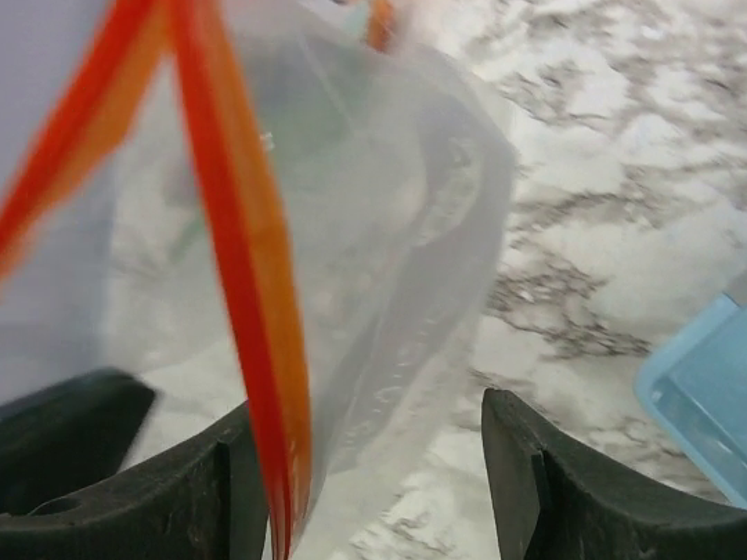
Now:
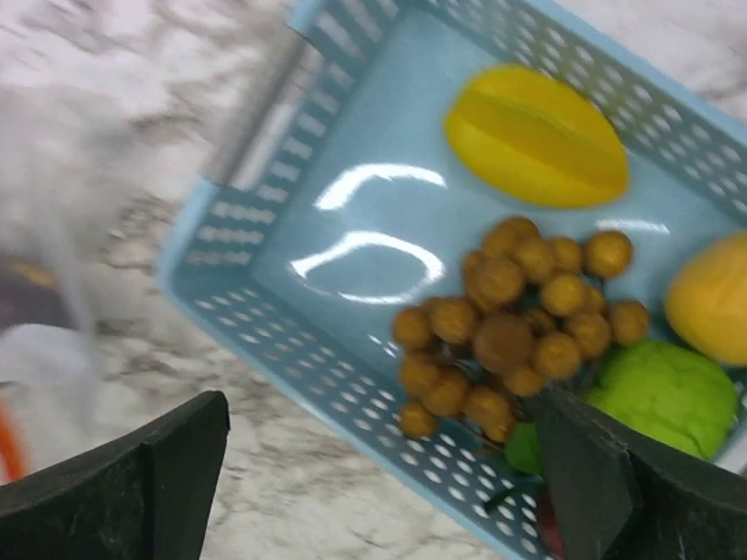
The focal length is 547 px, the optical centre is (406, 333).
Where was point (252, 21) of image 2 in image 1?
[742, 117]
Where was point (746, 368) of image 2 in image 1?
out of view
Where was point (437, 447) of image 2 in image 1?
out of view
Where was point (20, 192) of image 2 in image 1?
[435, 239]
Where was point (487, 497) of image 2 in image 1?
out of view
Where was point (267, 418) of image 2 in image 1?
hidden
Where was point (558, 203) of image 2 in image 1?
out of view
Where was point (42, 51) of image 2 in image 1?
[496, 117]
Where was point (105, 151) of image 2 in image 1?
[536, 217]
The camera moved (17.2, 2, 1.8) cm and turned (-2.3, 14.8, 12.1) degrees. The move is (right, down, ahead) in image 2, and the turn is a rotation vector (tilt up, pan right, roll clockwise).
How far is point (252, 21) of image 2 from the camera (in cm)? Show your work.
Match in image 1: (742, 117)
Lens distortion: small
Corrected for the turn = (742, 117) rotated by (2.3, -14.8, -12.1) degrees = (528, 68)
Shift in x = 528 - 252 = 276 px
Pixels from centre = 528 - 406 = 122 px
Depth = (focal length * move right - pixels from centre * move ahead) / shift = (547 * 17.2 - 122 * 1.8) / 276 = (9408.4 - 219.6) / 276 = 9188.8 / 276 = 33.3 cm
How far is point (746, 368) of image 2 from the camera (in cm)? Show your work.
Match in image 1: out of view, so can't triangulate
Depth by eye ≈ 28.5 cm
